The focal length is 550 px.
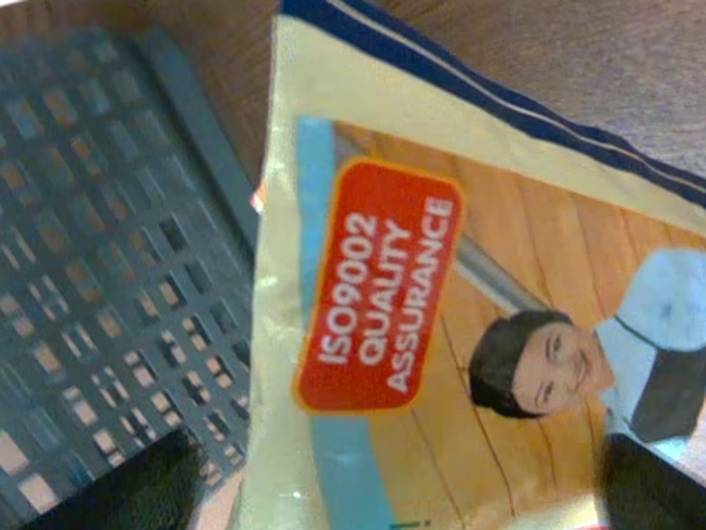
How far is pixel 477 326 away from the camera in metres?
0.078

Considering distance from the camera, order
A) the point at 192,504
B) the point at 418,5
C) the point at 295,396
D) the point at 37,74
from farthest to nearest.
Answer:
the point at 37,74
the point at 418,5
the point at 192,504
the point at 295,396

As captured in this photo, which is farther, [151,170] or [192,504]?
[151,170]

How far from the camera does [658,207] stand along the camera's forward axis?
105 mm

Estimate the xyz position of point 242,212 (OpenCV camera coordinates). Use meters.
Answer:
(-0.089, -0.043, 0.451)

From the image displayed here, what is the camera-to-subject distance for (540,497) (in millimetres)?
90

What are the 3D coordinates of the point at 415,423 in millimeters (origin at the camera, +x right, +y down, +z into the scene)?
(9, 23, 77)

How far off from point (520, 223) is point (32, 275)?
0.366 m

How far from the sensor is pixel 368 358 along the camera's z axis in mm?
72

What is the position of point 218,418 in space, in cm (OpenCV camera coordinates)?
(-10.2, 11.8, 42.9)

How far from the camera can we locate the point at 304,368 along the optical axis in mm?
70

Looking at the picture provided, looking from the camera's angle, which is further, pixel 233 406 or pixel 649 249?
pixel 233 406

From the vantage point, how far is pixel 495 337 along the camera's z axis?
8.0cm

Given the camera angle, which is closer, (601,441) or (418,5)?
(601,441)

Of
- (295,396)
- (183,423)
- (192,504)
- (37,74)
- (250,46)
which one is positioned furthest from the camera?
(183,423)

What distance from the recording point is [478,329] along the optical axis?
0.258 feet

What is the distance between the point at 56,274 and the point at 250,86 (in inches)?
6.98

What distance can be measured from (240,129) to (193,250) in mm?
98

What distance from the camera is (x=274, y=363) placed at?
69 millimetres

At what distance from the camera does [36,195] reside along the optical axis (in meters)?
0.366

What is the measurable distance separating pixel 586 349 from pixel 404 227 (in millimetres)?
44

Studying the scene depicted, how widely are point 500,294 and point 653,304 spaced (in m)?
0.042

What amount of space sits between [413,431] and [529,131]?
0.051 m
